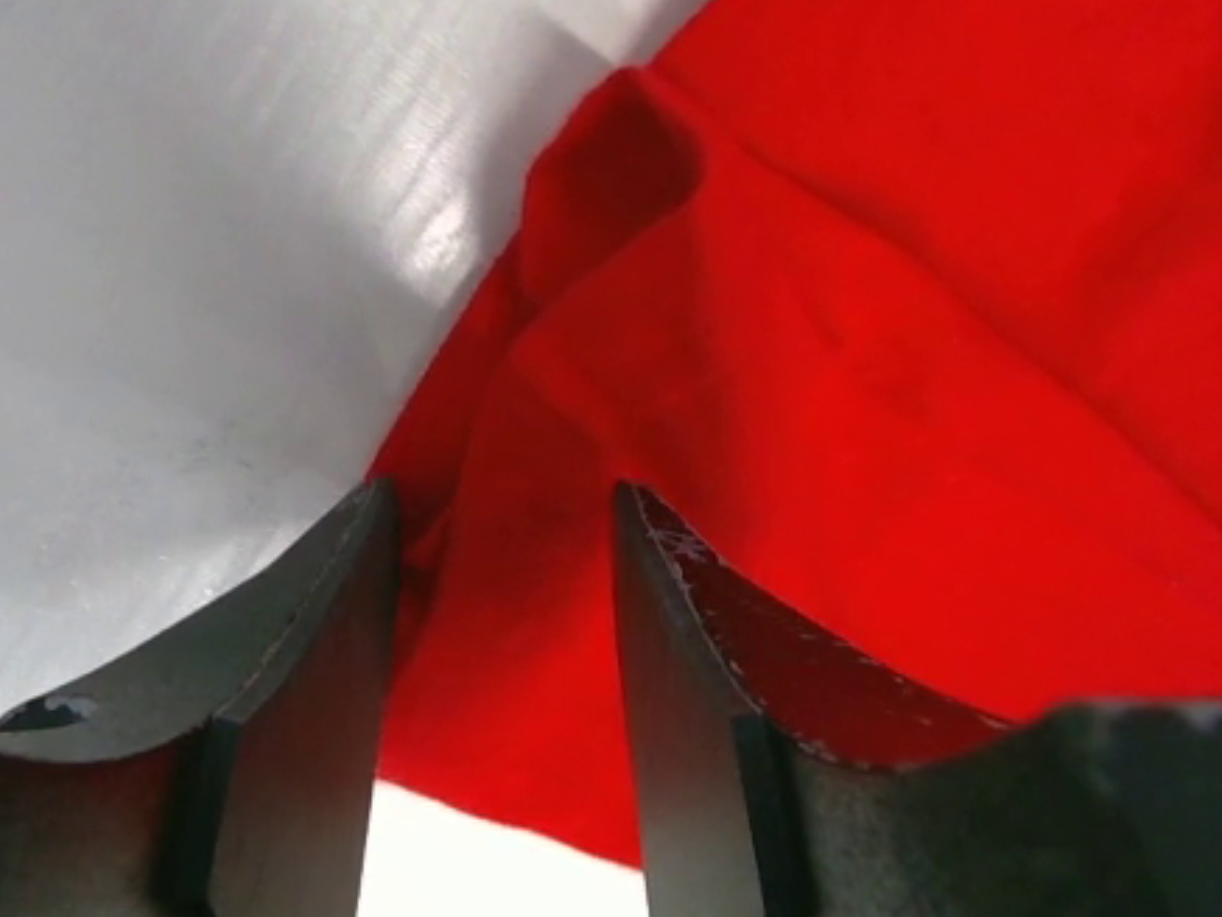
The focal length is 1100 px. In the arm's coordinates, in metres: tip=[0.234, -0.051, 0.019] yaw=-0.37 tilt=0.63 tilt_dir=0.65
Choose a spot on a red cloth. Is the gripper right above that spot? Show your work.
Red cloth: pixel (968, 269)
Where the gripper would land: (481, 480)
Error right in the picture ≈ 0.083 m
Error up in the picture ≈ 0.023 m
Picture right, in the arm's axes = (cos(yaw), sin(yaw)) = (cos(-0.37), sin(-0.37)) = (0.932, -0.362)
Picture up, in the arm's axes = (-sin(yaw), cos(yaw)) = (0.362, 0.932)
Move = error right × picture right + error up × picture up = 0.083 × (0.932, -0.362) + 0.023 × (0.362, 0.932) = (0.086, -0.009) m
Goal = tip + move = (0.234, -0.051) + (0.086, -0.009) = (0.320, -0.060) m
Length of the move = √(0.086² + (-0.009)²) = 0.086 m
Lined up (within 0.02 m)? 0.086 ≥ 0.02, so no
